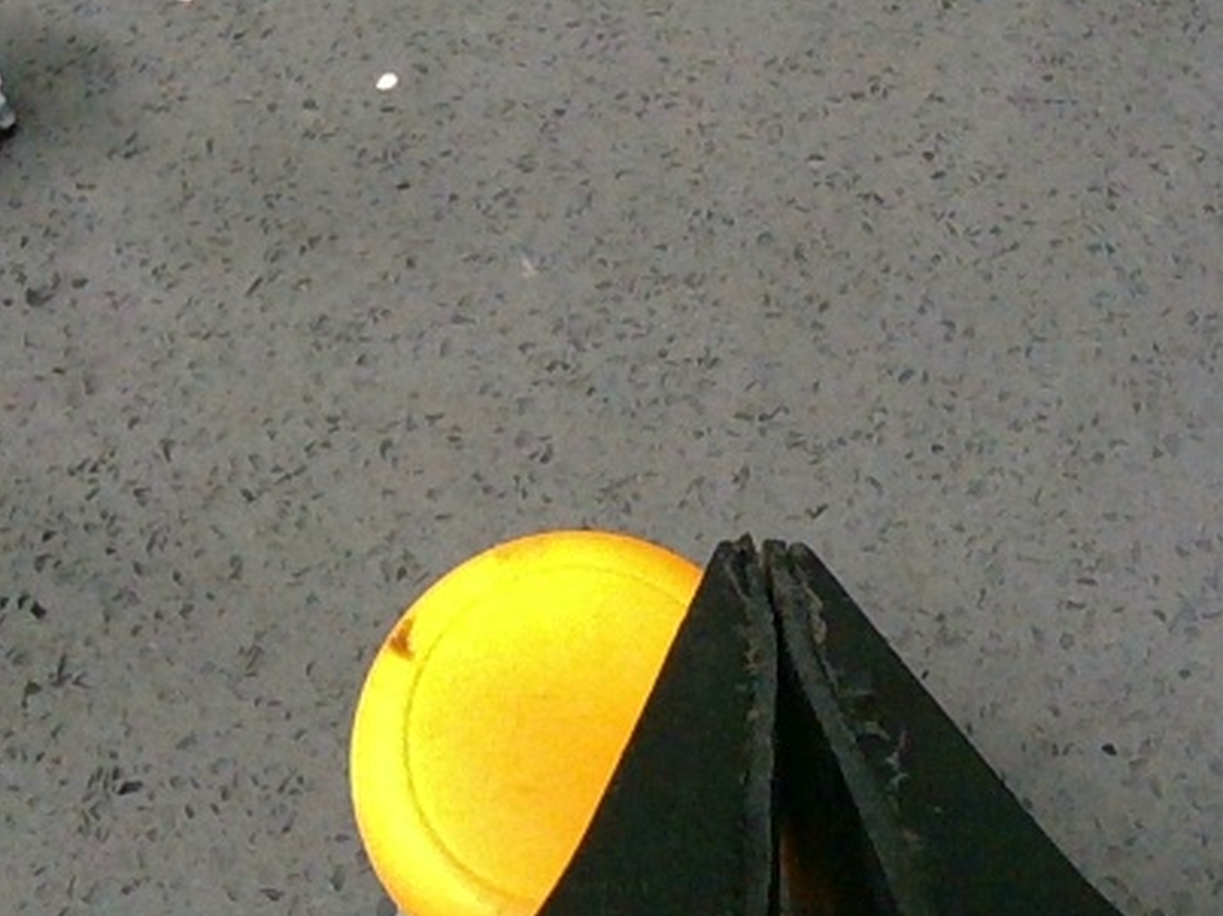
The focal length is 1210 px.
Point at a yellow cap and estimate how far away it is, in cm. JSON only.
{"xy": [508, 687], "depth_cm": 10.2}
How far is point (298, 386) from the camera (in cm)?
21.1
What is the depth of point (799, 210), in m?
0.232
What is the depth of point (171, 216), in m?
0.233
